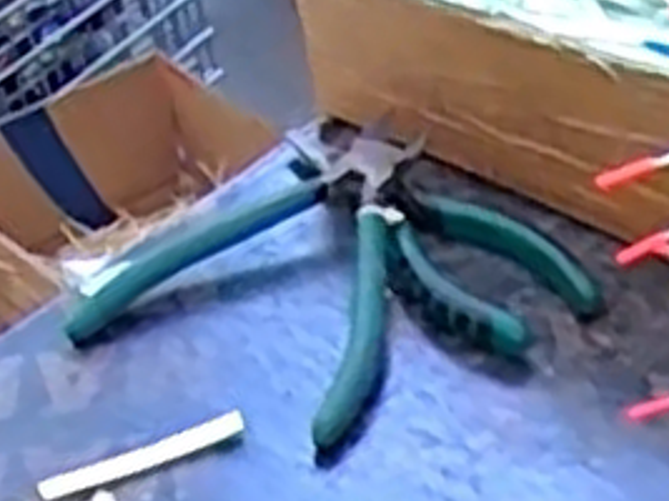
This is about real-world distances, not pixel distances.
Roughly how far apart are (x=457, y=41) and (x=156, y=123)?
69.6 cm

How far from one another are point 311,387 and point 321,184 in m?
0.090

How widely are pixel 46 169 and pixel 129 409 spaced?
73.0cm

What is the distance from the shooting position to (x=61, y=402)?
0.547 metres

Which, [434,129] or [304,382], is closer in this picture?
[304,382]

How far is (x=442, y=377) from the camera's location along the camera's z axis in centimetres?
53.2

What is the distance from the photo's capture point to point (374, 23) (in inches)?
23.90

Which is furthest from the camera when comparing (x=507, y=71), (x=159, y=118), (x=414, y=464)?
(x=159, y=118)

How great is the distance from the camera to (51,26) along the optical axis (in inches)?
54.82

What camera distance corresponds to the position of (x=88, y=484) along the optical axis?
509 mm

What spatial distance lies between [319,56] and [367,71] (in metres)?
0.022

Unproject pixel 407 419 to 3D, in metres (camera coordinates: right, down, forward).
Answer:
(0.024, 0.056, 0.521)

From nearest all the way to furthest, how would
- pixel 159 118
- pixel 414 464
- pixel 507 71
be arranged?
pixel 414 464
pixel 507 71
pixel 159 118

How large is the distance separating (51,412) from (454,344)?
139mm

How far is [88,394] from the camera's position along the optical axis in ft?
1.793

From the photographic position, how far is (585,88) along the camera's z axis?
550 millimetres

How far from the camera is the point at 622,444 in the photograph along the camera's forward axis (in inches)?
19.63

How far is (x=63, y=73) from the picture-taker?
4.677 ft

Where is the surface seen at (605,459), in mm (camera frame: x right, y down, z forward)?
(86, 66, 496)

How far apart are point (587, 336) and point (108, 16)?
980 millimetres

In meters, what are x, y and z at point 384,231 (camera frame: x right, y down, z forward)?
(0.018, -0.007, 0.565)

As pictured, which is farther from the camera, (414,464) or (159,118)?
(159,118)
